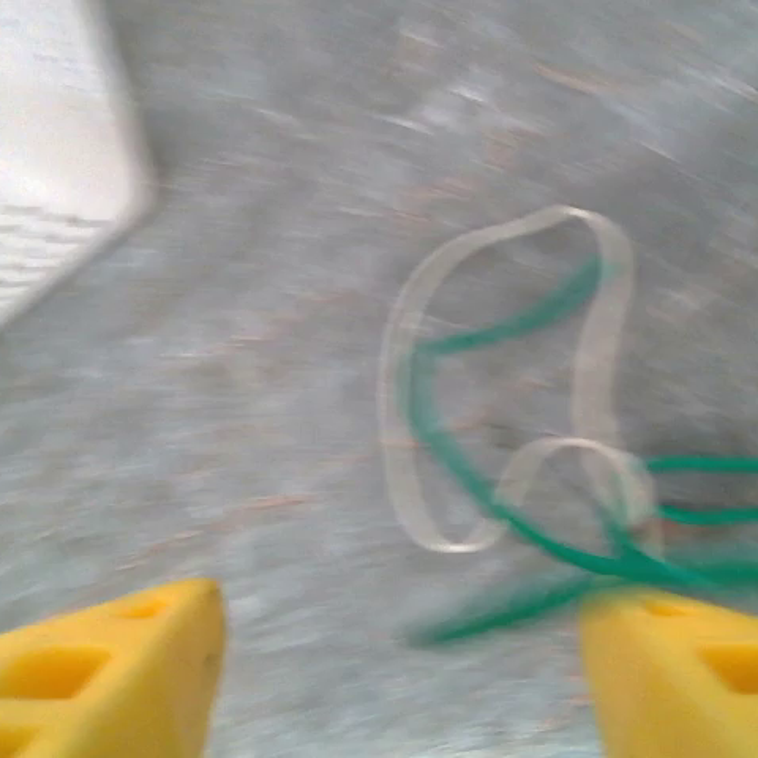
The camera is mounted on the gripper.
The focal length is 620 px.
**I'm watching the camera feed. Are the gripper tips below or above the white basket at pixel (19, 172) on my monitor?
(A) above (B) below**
B

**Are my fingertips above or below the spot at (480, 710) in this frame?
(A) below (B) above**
B

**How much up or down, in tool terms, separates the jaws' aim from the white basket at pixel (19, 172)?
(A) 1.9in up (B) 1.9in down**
A

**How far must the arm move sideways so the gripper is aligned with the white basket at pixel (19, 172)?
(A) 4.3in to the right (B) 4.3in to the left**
B

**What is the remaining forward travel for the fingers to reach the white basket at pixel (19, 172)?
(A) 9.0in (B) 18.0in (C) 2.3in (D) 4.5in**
D

